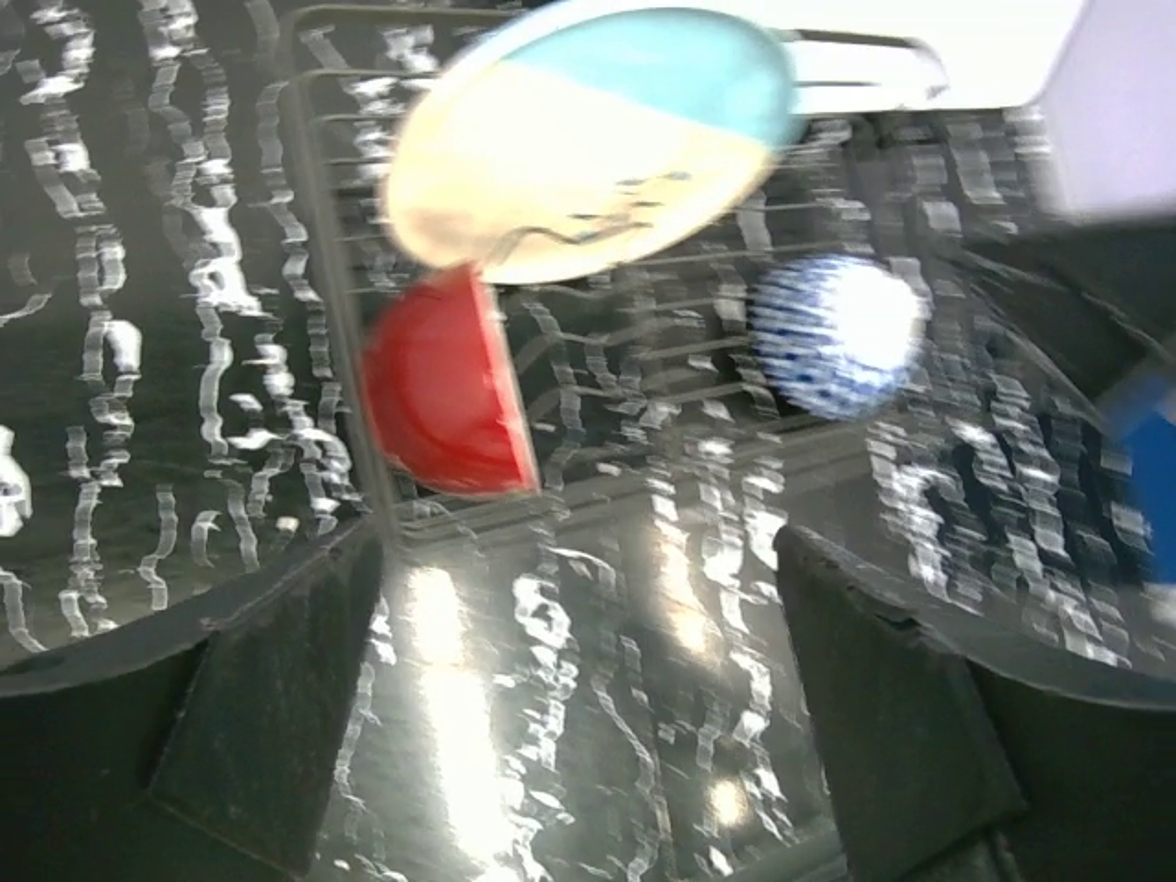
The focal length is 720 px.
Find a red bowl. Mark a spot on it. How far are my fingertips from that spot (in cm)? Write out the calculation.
Where the fingertips would meet: pixel (581, 541), depth ≈ 14.9 cm
Red bowl: pixel (443, 394), depth ≈ 29.6 cm
Ahead = object depth − fingertip depth = 29.6 − 14.9 = 14.7 cm
Right of the fingertips ≈ -5.9 cm
Down from the fingertips ≈ -4.1 cm
Total distance = √(ahead² + right² + down²) = √(14.7² + (-5.9)² + (-4.1)²) = 16.4 cm
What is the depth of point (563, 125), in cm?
31.0
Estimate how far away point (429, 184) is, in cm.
32.0
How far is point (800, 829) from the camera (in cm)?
46.0
